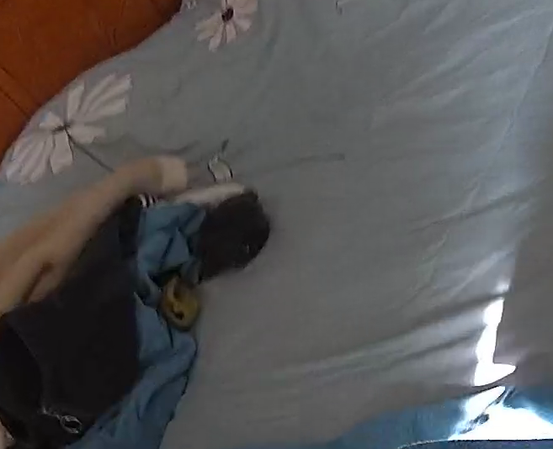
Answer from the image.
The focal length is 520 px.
Query: depth from camera for the spot at pixel (385, 143)
Result: Around 51.6 centimetres
Query: depth from camera for the spot at pixel (365, 0)
Result: Around 77.9 centimetres
Query: depth from camera for the spot at pixel (463, 371)
Result: Around 28.8 centimetres
